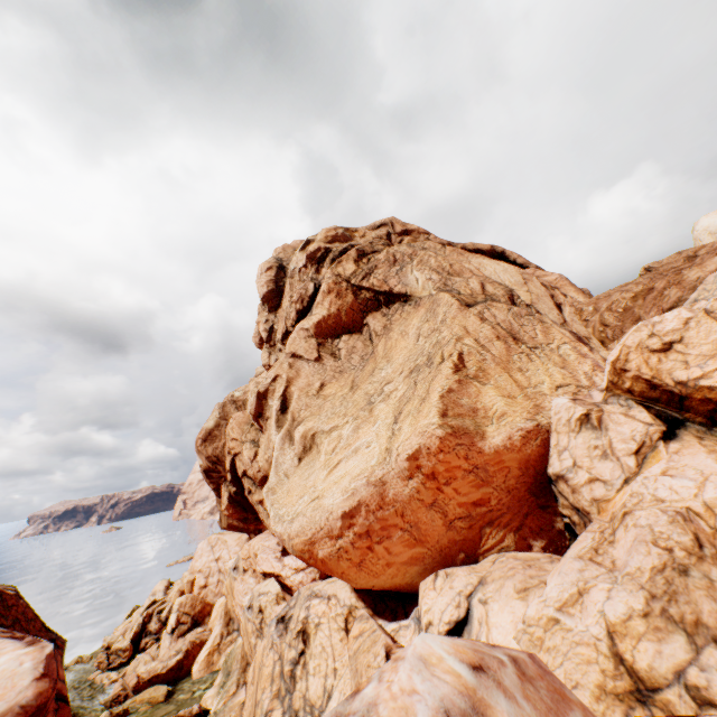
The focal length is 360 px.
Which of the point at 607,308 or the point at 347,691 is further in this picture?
the point at 607,308

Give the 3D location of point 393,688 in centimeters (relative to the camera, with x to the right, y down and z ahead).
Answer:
(36, 338, 367)

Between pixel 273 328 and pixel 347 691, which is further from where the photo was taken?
pixel 273 328

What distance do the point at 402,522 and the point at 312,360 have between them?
416 inches

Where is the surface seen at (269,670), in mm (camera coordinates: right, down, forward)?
(-3474, 12171, 13984)

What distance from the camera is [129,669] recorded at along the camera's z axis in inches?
1420

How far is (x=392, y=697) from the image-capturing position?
3557 millimetres

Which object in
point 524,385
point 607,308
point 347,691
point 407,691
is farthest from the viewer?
point 607,308

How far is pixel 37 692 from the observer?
1366 centimetres

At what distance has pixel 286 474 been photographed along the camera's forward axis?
52.1 feet

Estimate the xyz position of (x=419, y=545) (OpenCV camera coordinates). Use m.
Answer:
(2.24, 6.86, 13.18)

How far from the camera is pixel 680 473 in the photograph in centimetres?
920

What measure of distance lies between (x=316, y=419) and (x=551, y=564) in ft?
35.0

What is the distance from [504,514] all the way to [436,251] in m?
17.8

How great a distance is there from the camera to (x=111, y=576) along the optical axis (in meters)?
79.8

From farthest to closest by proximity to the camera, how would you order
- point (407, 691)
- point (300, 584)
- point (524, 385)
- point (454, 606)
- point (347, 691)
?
point (300, 584) → point (524, 385) → point (347, 691) → point (454, 606) → point (407, 691)

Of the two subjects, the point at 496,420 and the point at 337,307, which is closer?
the point at 496,420

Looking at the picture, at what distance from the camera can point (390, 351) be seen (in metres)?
19.3

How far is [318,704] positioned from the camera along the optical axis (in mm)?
12328

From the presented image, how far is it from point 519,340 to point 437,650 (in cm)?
1634

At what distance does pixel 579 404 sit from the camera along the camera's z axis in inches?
534

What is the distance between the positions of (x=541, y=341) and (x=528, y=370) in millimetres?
2960

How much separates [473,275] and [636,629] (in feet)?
64.4
